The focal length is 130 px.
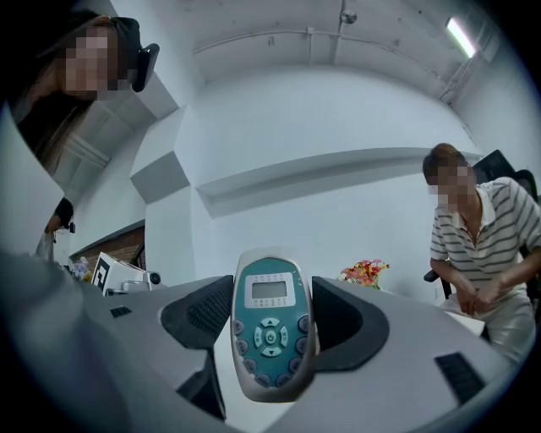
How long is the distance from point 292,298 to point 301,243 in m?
0.625

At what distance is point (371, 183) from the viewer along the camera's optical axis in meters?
0.712

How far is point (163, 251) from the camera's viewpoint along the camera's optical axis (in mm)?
552

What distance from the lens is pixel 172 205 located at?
611 mm

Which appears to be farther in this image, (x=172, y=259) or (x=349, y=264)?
(x=349, y=264)

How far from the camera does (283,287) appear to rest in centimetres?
8.2

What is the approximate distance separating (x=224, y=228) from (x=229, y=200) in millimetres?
179

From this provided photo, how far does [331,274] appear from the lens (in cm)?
61.5

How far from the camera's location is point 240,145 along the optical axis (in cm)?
68.5

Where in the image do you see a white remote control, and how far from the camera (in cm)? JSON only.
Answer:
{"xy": [270, 326], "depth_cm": 6.5}

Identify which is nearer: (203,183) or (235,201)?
(203,183)

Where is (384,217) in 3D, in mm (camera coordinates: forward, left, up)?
(648, -699, -17)

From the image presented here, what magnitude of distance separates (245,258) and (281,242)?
0.605 metres

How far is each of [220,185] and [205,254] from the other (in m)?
0.394

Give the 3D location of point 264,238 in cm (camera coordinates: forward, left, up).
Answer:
(70.5, 4.6, -12.9)

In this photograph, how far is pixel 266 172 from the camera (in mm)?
690

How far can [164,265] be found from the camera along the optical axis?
53.2cm

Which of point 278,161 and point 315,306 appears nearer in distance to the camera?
point 315,306
